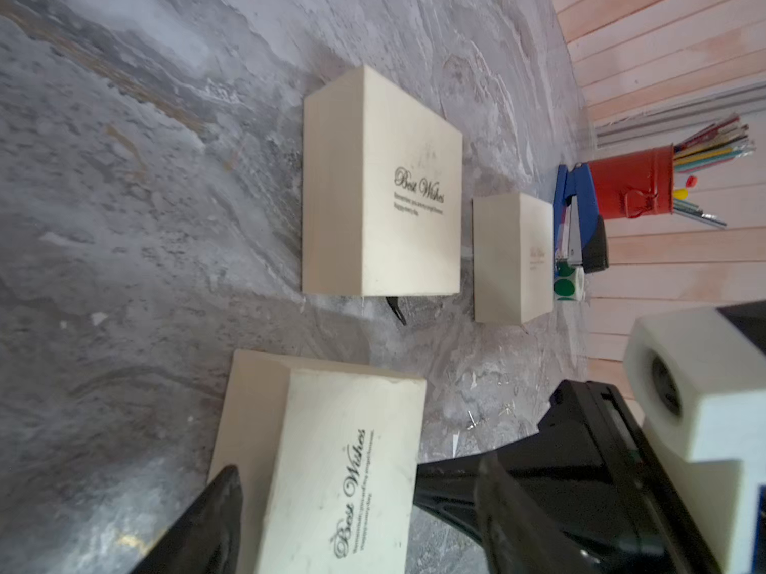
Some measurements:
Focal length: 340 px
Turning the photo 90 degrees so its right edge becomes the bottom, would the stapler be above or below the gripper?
Below
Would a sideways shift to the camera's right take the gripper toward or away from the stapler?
Toward
